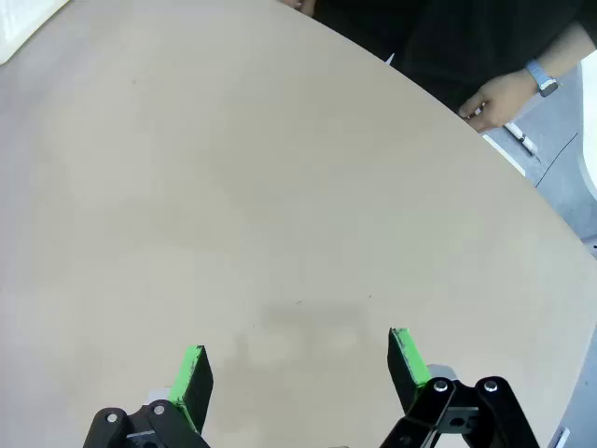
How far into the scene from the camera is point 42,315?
22.4 centimetres

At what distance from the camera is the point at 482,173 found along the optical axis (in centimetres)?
32.4

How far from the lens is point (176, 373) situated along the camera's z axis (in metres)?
0.238

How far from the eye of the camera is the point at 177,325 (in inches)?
9.70

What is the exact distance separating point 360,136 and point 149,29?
0.848 feet

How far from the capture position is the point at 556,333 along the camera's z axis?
30.6 cm

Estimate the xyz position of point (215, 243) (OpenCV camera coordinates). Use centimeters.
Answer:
(-7.0, 1.0, 26.4)

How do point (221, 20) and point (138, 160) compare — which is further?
point (221, 20)

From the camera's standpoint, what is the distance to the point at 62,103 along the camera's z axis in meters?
0.262

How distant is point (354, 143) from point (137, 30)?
0.885 ft

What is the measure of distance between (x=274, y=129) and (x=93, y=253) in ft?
0.632

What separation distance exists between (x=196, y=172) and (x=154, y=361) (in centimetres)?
16.1

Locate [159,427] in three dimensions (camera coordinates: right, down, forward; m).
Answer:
(-0.043, 0.059, 0.082)

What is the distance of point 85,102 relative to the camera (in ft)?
0.876

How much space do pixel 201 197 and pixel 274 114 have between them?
102 mm

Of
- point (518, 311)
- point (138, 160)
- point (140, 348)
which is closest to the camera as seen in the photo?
point (140, 348)

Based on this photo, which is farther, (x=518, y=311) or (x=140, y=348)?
(x=518, y=311)

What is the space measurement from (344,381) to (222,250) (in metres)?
0.148

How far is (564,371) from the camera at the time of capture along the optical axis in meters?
0.300

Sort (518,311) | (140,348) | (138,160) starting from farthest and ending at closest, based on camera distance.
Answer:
1. (518,311)
2. (138,160)
3. (140,348)

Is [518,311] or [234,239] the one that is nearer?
[234,239]

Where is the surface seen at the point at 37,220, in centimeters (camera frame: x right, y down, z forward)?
(-24.0, -0.9, 23.8)

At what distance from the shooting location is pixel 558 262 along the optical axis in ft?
1.063
